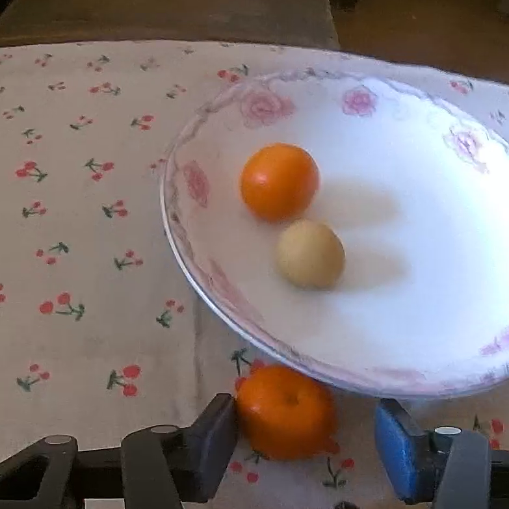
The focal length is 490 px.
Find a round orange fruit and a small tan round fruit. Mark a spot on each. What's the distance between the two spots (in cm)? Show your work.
Round orange fruit: pixel (281, 175), depth: about 19.9 cm
Small tan round fruit: pixel (310, 254), depth: about 18.8 cm
Difference in the image plane: about 3.6 cm
Depth difference = 19.9 - 18.8 = 1.1 cm
Distance = sqrt(difference in the image plane^2 + depth difference^2) = sqrt(3.6^2 + 1.1^2) = 3.8 cm
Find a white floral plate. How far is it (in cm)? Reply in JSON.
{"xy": [454, 289], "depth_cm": 21.2}
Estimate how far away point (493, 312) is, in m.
0.20
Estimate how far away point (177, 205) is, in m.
0.18
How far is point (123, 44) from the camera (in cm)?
28.0
